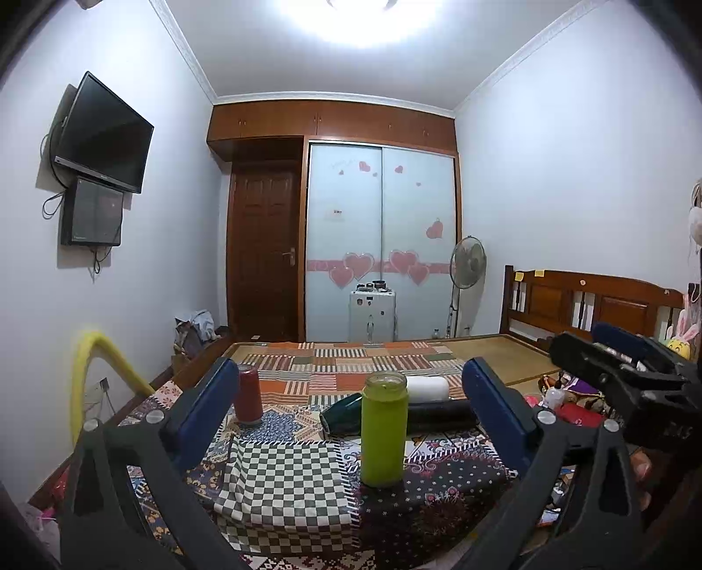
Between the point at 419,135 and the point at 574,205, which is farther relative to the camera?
the point at 419,135

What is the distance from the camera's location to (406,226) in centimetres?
248.2

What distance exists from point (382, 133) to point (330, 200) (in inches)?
34.45

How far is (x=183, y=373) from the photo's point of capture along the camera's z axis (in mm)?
823

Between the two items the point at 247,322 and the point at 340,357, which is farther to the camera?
the point at 247,322

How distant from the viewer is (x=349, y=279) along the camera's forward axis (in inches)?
97.25

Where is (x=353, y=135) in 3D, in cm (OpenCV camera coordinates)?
(1.7, -141.4, 232.2)

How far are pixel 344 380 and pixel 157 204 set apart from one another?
65.88 inches

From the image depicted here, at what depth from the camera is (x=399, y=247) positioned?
249.1cm

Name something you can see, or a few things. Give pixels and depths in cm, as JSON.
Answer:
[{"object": "red cup", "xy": [248, 394], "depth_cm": 45.8}, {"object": "lime-green cup", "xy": [383, 431], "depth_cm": 30.5}, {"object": "checkered cloth", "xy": [285, 482], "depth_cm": 31.5}, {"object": "dark green cup", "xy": [340, 415], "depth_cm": 45.3}]

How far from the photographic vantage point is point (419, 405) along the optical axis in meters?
0.462

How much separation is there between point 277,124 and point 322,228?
1144 millimetres

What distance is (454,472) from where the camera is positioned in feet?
1.070

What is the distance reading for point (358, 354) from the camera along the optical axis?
1.475 meters

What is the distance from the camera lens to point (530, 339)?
4.908 feet

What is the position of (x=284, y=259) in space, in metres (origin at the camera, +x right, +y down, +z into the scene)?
(-0.743, -0.251, 2.942)

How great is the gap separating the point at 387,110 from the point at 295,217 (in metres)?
1.550

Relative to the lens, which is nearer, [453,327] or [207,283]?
[453,327]
